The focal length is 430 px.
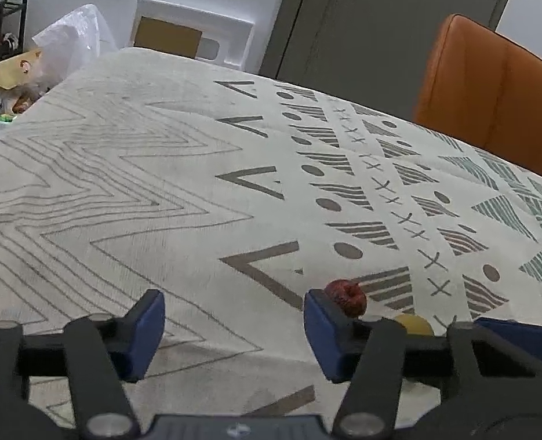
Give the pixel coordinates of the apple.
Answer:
[345,295]

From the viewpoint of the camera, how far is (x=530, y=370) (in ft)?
0.244

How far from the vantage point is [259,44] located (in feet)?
5.115

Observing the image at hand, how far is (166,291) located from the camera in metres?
0.185

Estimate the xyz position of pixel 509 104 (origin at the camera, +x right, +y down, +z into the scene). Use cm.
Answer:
(49.4, -22.7, 76.4)

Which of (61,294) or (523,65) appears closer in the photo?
(61,294)

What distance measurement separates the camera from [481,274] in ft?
0.906

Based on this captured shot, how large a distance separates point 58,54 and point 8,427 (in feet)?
5.075

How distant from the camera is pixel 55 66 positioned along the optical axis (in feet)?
4.328

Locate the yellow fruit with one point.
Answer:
(414, 323)

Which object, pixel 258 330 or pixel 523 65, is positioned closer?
pixel 258 330

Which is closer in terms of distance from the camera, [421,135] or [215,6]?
[421,135]

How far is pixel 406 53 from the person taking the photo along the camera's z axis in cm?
159.3

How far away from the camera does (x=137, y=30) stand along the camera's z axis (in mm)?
1443

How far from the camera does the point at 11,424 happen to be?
5.3 cm

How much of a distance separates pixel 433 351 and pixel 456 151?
0.438m

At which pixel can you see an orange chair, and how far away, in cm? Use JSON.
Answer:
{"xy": [501, 94], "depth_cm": 75.6}

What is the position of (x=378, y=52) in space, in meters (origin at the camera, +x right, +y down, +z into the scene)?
(0.436, -0.658, 1.590)

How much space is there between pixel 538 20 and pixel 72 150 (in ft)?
5.509

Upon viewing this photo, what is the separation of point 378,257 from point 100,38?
4.655 feet
